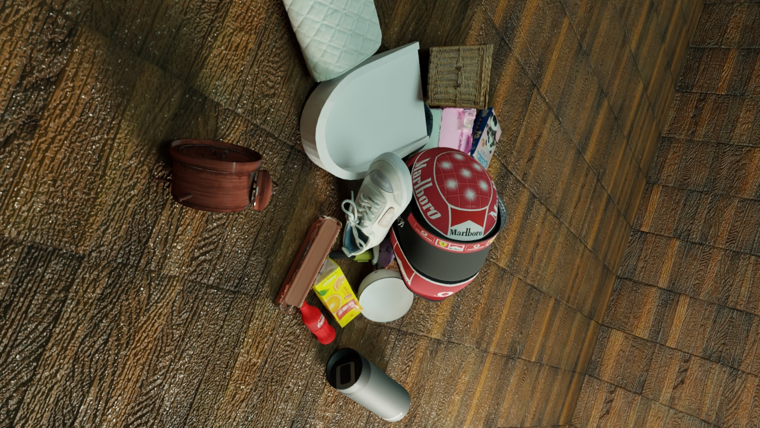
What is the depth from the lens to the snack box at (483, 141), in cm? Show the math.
Edge pixels: (493, 108), (476, 159)
Actual size parallel to the image plane ≈ 12.9 cm
Size in the image = √((493 - 476)² + (159 - 108)²) = 54 px
Focal length ≈ 540 px
Distance from the camera = focal length × actual size / size in the image = 540 × 12.9 / 54 = 129.0 cm
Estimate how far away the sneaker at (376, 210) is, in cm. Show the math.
Edge pixels: (404, 163), (341, 250)
Actual size parallel to the image plane ≈ 18.8 cm
Size in the image = √((404 - 341)² + (250 - 163)²) = 107 px
Distance from the camera = focal length × actual size / size in the image = 540 × 18.8 / 107 = 94.9 cm
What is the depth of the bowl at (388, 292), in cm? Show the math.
Edge pixels: (357, 295), (414, 295)
Actual size parallel to the image plane ≈ 11.6 cm
Size in the image = 414 - 357 = 57 px
Distance from the camera = focal length × actual size / size in the image = 540 × 11.6 / 57 = 109.9 cm
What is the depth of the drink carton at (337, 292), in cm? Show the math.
Edge pixels: (323, 262), (360, 313)
Actual size parallel to the image plane ≈ 11.7 cm
Size in the image = √((360 - 323)² + (313 - 262)²) = 63 px
Distance from the camera = focal length × actual size / size in the image = 540 × 11.7 / 63 = 100.3 cm
